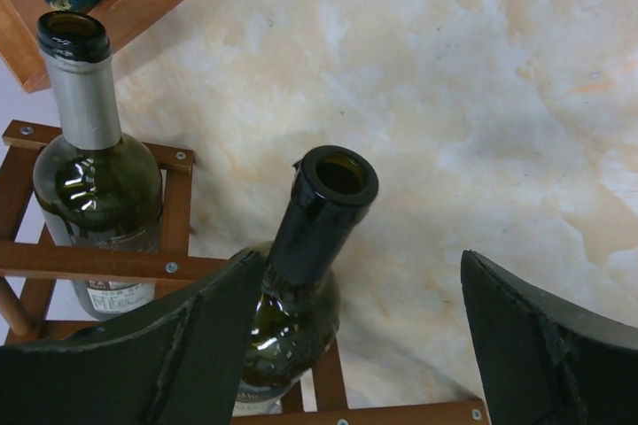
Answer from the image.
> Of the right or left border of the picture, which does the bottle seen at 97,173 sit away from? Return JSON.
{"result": "right"}
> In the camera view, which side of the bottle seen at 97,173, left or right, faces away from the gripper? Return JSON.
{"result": "left"}
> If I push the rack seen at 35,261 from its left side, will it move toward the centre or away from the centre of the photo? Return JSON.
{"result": "toward the centre"}
